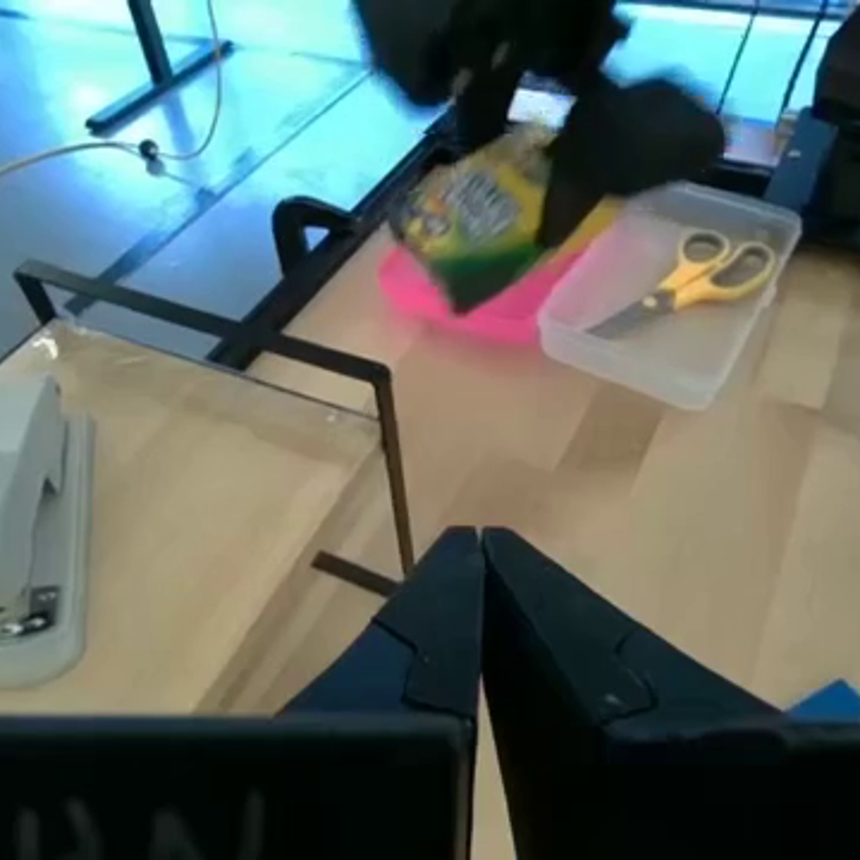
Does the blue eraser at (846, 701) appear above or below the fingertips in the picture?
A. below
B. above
A
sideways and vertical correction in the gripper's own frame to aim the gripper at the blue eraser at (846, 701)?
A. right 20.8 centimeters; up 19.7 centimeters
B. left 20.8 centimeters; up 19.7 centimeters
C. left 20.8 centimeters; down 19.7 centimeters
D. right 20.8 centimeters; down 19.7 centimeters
D
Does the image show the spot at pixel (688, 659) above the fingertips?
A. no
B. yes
A
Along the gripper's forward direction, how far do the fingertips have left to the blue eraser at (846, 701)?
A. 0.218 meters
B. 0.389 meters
A
